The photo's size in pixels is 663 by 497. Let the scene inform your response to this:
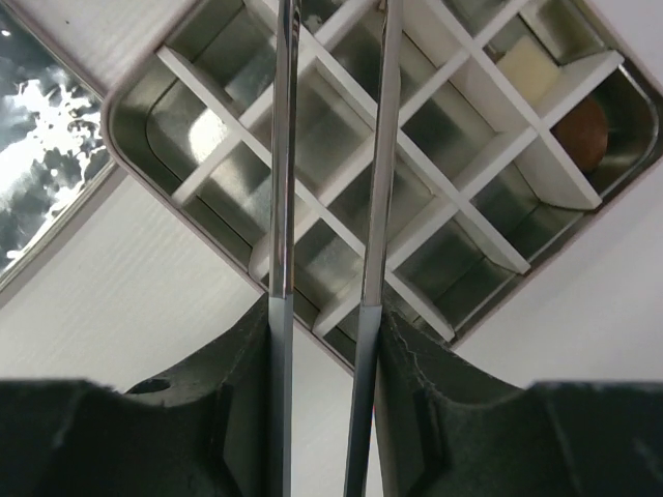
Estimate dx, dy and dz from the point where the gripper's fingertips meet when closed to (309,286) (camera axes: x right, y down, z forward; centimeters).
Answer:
(-1.0, 0.4, 10.3)

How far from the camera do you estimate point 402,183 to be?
9.56 inches

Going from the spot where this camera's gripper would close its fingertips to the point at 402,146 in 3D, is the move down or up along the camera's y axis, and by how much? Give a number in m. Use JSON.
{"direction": "up", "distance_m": 0.061}

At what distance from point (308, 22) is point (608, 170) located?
0.162 metres

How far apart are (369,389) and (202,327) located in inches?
6.74

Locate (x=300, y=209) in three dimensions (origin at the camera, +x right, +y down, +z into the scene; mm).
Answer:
(-14, -17, 201)

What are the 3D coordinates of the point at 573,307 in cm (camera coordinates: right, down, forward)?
(14.4, 3.5, 26.6)

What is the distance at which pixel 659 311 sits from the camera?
0.269 metres

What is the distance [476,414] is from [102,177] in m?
0.239

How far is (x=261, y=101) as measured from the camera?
0.185 metres

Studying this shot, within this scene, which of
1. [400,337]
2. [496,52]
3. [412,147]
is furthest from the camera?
[496,52]

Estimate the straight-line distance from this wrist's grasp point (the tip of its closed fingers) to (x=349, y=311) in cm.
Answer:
6.0

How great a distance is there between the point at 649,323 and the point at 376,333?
24.5cm

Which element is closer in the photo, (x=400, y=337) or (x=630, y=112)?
(x=400, y=337)

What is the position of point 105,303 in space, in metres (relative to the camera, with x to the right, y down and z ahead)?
(-0.128, 0.032, 0.252)

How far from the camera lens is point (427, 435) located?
6.5 centimetres

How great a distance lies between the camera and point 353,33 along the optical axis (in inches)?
8.89

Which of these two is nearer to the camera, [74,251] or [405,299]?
[405,299]

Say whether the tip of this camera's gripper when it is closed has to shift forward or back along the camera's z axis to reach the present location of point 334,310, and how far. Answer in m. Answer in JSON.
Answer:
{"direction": "forward", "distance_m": 0.058}

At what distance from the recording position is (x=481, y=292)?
0.222 meters

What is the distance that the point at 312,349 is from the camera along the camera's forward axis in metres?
0.264

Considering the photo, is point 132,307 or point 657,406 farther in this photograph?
point 132,307

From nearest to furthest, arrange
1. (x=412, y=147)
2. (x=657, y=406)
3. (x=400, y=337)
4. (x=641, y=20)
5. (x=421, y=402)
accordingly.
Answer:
(x=657, y=406), (x=421, y=402), (x=400, y=337), (x=412, y=147), (x=641, y=20)

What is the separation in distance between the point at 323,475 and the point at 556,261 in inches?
7.65

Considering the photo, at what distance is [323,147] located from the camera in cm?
23.7

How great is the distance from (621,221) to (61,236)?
31.4cm

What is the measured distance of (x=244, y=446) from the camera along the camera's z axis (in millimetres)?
87
